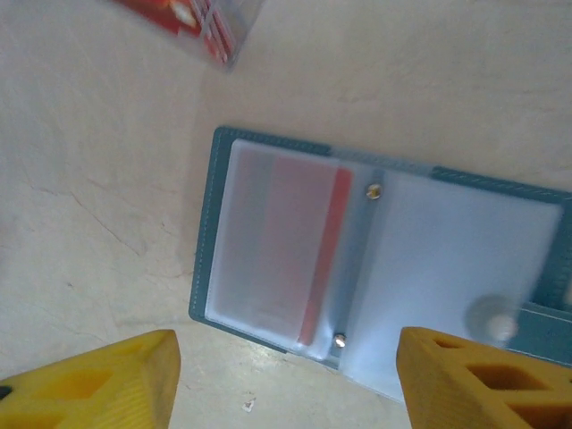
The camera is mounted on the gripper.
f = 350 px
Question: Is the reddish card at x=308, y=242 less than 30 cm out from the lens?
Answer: Yes.

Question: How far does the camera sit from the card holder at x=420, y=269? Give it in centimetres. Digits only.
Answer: 14.4

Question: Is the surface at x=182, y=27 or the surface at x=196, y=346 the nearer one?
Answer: surface at x=182, y=27

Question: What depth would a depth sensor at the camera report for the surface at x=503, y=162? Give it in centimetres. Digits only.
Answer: 13.8

